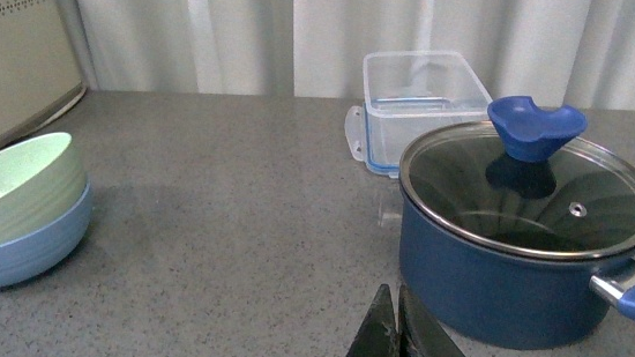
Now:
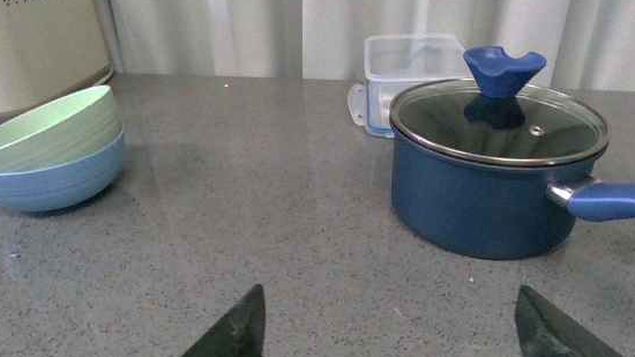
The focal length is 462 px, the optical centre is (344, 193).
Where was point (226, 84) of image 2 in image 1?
[211, 105]
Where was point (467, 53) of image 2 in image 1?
[490, 107]
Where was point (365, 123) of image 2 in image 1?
[365, 158]
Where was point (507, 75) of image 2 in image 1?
[541, 141]
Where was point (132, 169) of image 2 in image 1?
[103, 221]
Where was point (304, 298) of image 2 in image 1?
out of view
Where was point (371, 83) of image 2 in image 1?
[371, 116]
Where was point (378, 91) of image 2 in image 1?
[380, 127]
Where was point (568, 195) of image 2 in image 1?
[617, 293]
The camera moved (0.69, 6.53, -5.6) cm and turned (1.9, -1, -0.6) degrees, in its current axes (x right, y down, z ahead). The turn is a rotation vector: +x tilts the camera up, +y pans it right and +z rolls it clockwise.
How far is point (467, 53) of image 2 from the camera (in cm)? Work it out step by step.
Same point in image 1: (490, 107)
Lens distortion: small
Corrected for the turn = (490, 107) rotated by (-1.9, 1, 0.6) degrees = (499, 124)
Parallax in y = 124 - 53 = 71 px
Pixels from centre = 124 - 193 = -69 px
Depth = (focal length * move down - pixels from centre * move ahead) / parallax = (462 * 6.53 - (-69) * (-5.6)) / 71 = (3016.86 - 386.4) / 71 = 2630.46 / 71 = 37.0 cm
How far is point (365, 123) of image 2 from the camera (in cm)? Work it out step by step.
Same point in image 1: (365, 158)
Lens distortion: small
Corrected for the turn = (365, 158) rotated by (-1.9, 1, 0.6) degrees = (373, 174)
Parallax in y = 174 - 123 = 51 px
Pixels from centre = 174 - 193 = -19 px
Depth = (focal length * move down - pixels from centre * move ahead) / parallax = (462 * 6.53 - (-19) * (-5.6)) / 51 = (3016.86 - 106.4) / 51 = 2910.46 / 51 = 57.1 cm
